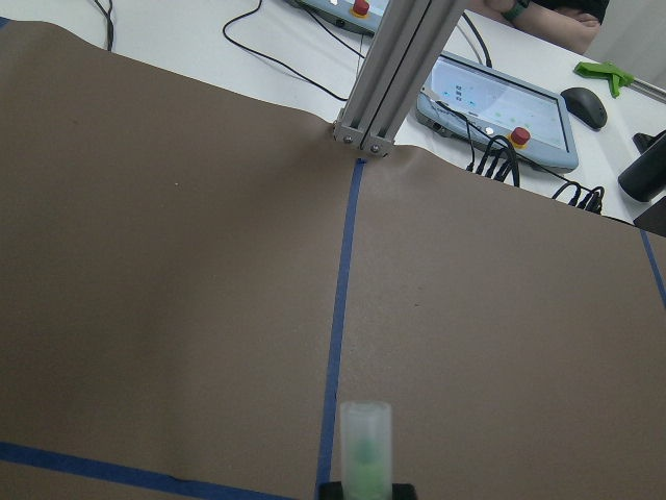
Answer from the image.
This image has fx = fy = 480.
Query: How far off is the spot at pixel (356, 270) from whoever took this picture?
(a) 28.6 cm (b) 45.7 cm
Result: (b)
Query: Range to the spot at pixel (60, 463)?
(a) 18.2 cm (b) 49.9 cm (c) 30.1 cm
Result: (c)
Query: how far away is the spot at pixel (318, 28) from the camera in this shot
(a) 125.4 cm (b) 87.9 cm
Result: (b)
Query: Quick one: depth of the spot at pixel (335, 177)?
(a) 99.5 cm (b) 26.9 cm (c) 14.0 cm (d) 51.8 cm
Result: (d)
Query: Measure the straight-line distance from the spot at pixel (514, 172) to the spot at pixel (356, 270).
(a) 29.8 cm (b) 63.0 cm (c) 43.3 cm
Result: (a)
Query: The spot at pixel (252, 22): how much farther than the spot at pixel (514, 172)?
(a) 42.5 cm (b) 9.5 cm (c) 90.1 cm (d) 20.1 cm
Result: (d)
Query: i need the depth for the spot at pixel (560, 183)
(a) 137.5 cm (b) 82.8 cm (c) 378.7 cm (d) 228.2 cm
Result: (b)
